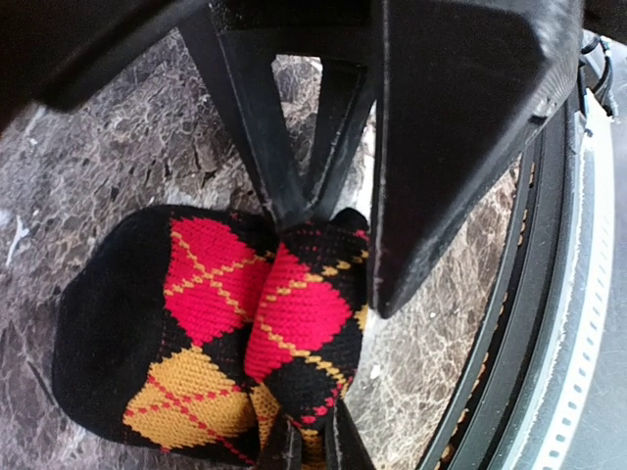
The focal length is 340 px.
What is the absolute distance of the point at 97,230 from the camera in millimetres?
98

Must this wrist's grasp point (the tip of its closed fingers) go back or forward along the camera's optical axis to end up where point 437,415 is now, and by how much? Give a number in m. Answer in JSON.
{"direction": "forward", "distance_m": 0.031}

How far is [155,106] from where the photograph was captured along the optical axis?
11.1cm

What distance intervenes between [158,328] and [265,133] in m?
0.061

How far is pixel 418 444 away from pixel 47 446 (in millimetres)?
143

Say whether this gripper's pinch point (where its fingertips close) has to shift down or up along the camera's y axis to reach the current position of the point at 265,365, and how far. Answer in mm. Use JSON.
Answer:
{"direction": "up", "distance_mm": 19}

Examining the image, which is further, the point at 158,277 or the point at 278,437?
the point at 158,277

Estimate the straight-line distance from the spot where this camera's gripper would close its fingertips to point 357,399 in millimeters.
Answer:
29

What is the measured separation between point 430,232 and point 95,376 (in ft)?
0.305

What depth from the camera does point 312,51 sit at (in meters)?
0.076

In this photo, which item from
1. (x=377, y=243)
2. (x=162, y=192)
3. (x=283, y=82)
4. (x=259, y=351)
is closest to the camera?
(x=377, y=243)

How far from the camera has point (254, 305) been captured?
0.316ft

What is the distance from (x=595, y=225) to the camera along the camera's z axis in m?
0.180

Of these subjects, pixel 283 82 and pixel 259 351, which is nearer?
pixel 259 351

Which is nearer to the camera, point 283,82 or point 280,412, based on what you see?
point 280,412

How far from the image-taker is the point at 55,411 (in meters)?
0.081

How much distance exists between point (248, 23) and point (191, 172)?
0.062 meters

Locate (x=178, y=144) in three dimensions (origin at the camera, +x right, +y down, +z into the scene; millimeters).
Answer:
(-45, -33, 112)

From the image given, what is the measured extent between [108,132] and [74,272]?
0.051 metres

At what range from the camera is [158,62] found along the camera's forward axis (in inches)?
4.52

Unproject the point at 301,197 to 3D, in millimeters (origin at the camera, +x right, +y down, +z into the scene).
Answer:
(-1, -11, 95)

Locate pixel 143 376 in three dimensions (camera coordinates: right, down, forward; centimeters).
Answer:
(-4.6, 4.0, 8.2)

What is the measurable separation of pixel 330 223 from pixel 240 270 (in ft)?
0.103

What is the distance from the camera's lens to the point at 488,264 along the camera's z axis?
14.3 centimetres

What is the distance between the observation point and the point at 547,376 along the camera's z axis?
0.141m

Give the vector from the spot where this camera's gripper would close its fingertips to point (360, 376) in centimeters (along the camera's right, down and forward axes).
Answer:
(1.8, -0.1, 2.5)

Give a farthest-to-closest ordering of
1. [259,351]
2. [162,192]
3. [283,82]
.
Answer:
[283,82]
[162,192]
[259,351]
